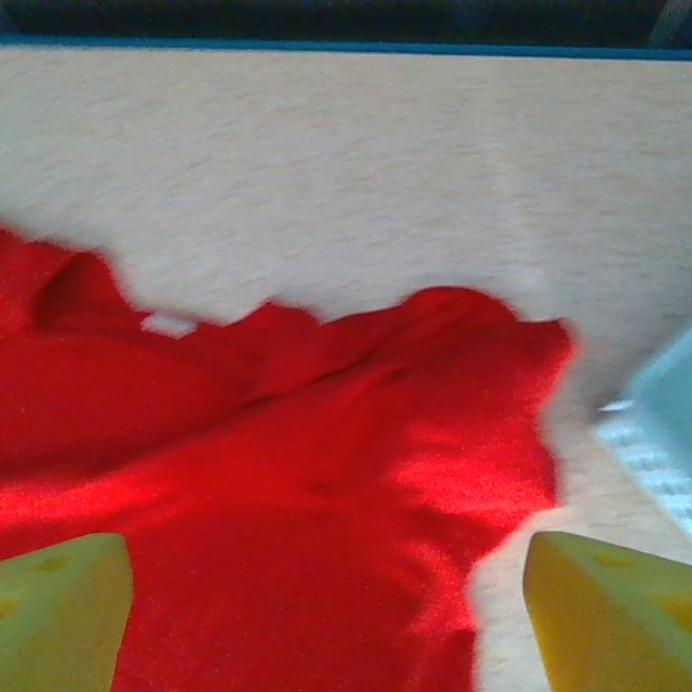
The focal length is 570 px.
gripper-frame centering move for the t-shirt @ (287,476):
Left by 1.9 centimetres, down by 13.0 centimetres.
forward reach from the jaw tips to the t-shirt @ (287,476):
18.5 centimetres.
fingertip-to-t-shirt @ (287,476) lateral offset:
Left by 1.9 centimetres.
